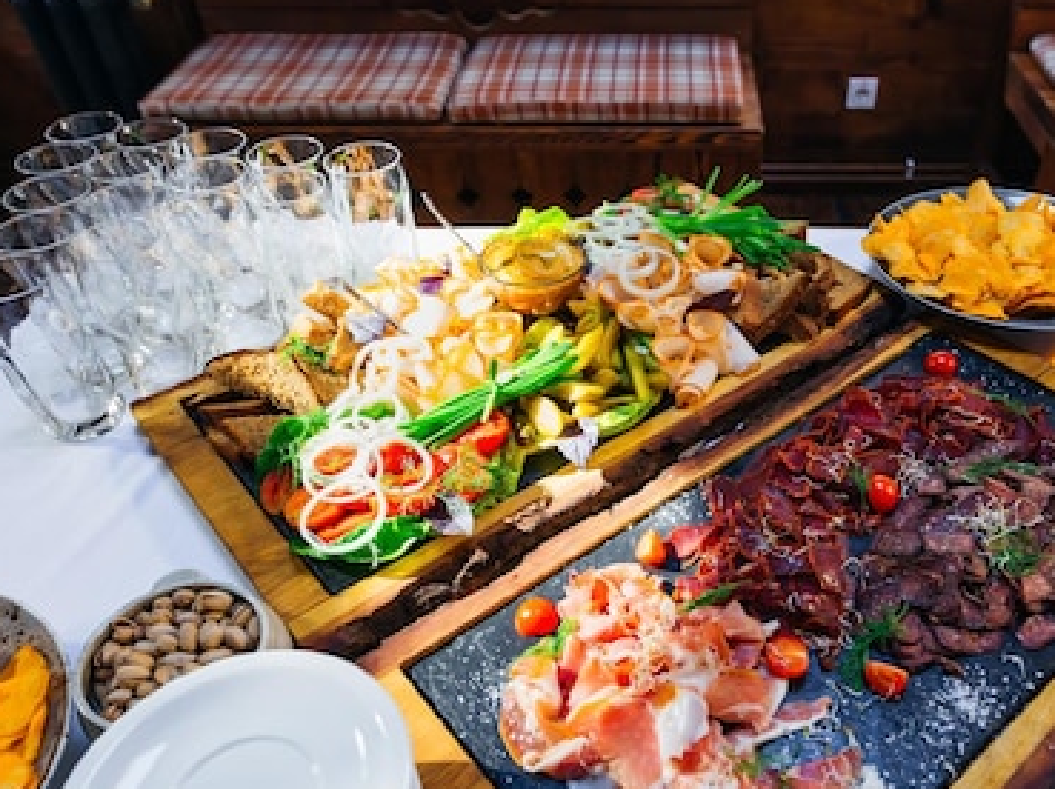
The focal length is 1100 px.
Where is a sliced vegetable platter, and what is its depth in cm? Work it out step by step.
Position in the image: (473, 478)
Edges: (227, 541), (873, 290)
Apparent span = √((873 - 227)² + (541 - 290)²) = 693 px
Physical span ≈ 48.2 cm
Depth = focal length × physical span / apparent span = 1100 × 48.2 / 693 = 76.5 cm
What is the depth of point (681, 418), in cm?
82.4
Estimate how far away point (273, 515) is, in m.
0.74
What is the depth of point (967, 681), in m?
0.65
